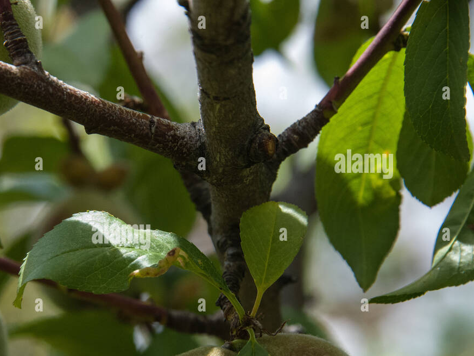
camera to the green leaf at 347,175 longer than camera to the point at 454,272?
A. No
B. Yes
B.

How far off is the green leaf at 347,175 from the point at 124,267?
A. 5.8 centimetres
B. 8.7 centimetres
B.

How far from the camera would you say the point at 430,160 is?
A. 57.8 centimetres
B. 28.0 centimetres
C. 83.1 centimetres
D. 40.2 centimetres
B.

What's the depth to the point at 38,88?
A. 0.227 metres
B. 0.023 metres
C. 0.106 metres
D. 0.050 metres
A.

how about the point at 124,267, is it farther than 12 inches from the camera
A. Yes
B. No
B.

